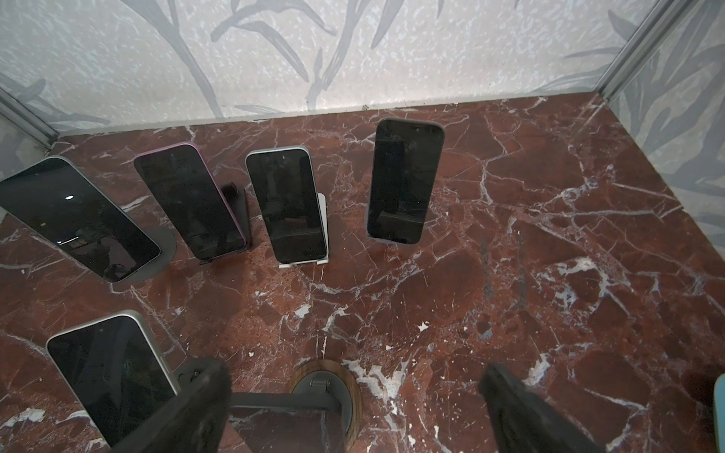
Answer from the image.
[request] Does the camera see the spot at column 553, row 69 at a greater distance than the spot at column 410, row 229? Write 1 for yes and 0 for no.
[reply] 1
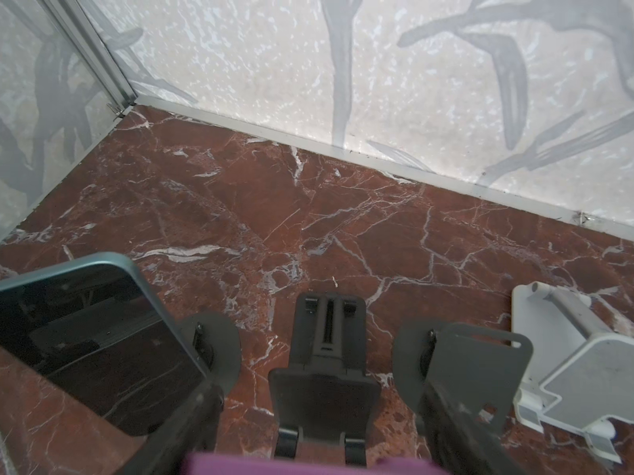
[request] Does the camera see the spot at column 468, row 67 at a greater distance than the spot at column 69, row 257? Write 1 for yes and 0 for no.
[reply] 0
